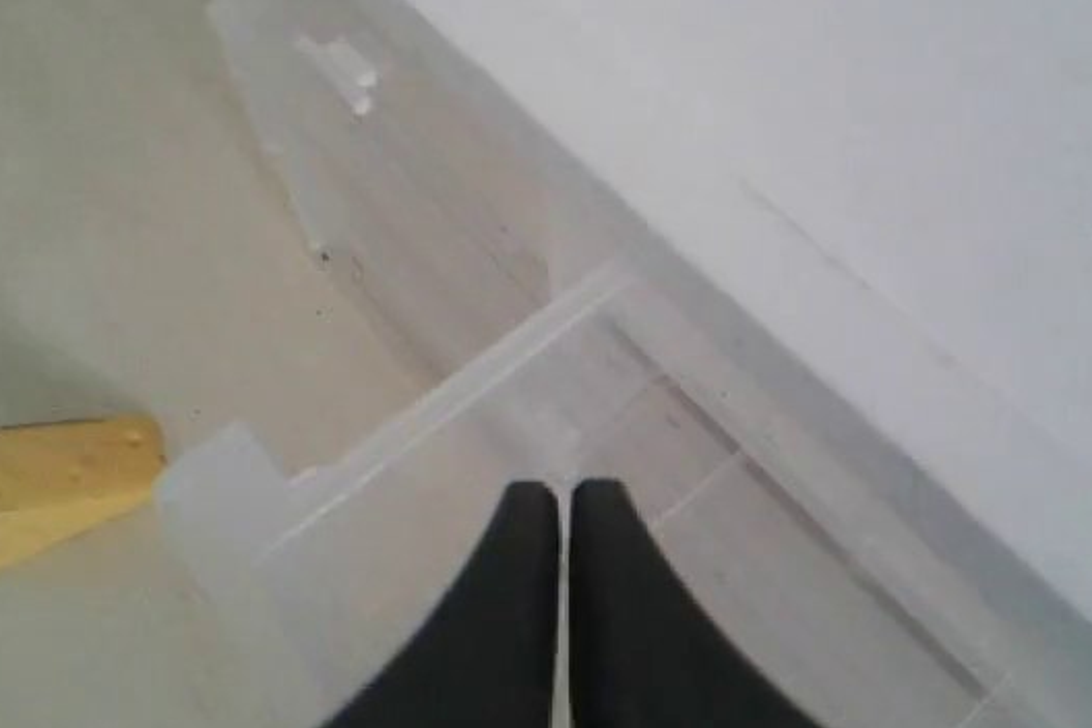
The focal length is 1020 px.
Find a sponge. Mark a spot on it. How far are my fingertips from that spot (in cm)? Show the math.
Where the fingertips would meet: at (573, 550), depth ≈ 12.0 cm
Sponge: at (54, 478), depth ≈ 37.7 cm
Ahead = object depth − fingertip depth = 37.7 − 12.0 = 25.7 cm
Right of the fingertips ≈ -19.1 cm
Down from the fingertips ≈ 4.1 cm
Distance = √(ahead² + right² + down²) = √(25.7² + (-19.1)² + 4.1²) = 32.3 cm
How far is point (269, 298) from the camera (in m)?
0.456
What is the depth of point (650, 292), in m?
0.192
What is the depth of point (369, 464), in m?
0.190
